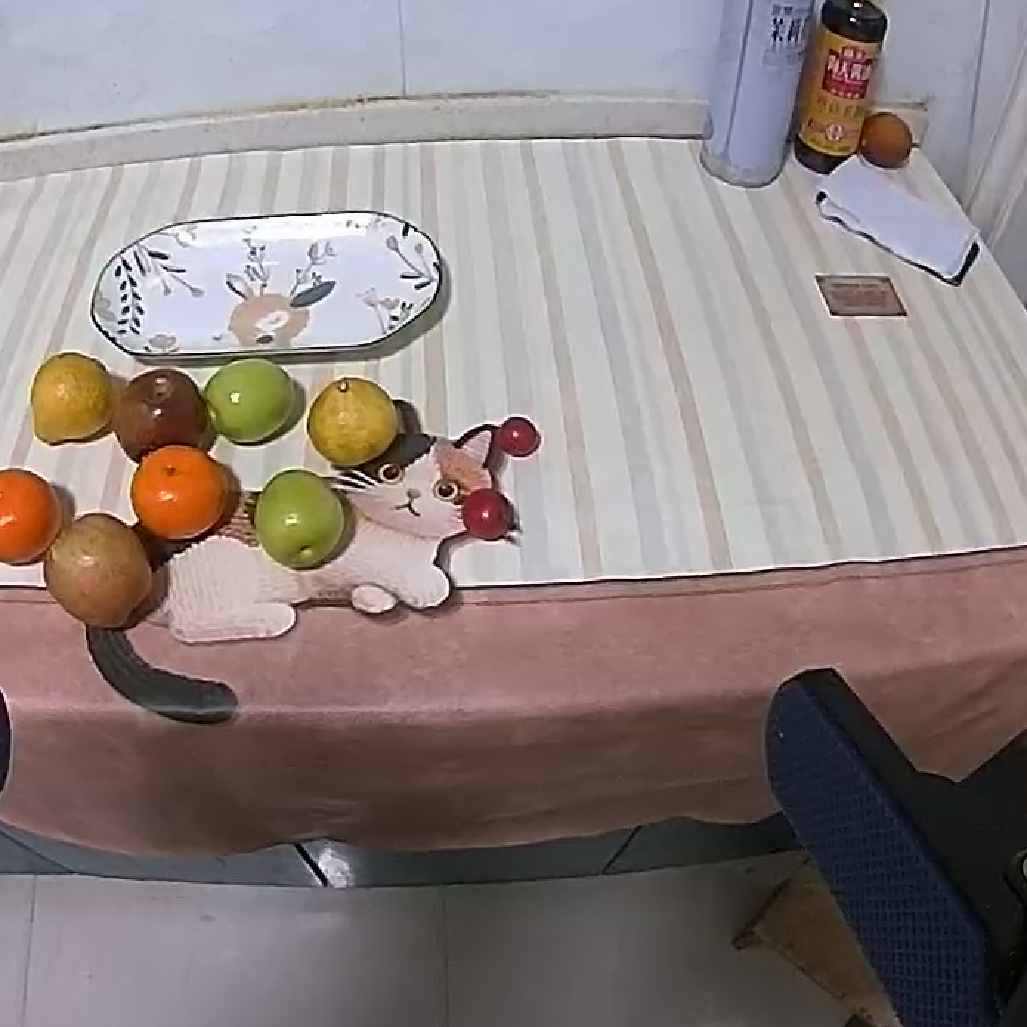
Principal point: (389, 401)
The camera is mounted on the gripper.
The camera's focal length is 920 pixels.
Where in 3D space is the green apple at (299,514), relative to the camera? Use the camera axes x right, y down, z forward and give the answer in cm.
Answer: (-5.2, 6.1, 54.5)
